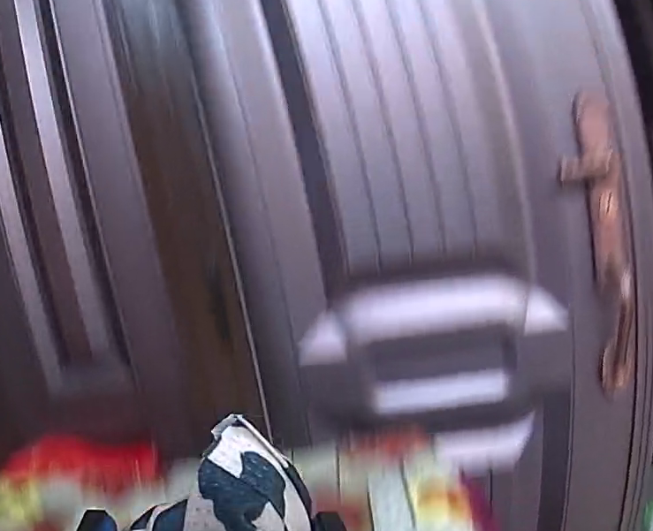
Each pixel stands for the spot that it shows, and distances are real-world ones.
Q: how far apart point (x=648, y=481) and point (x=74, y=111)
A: 1.398 meters.
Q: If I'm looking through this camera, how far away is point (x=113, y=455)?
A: 1.032 meters.
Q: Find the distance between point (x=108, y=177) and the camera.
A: 0.960 meters.
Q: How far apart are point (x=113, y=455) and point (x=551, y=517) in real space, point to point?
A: 0.962 meters.
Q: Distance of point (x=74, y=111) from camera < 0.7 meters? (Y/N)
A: N.
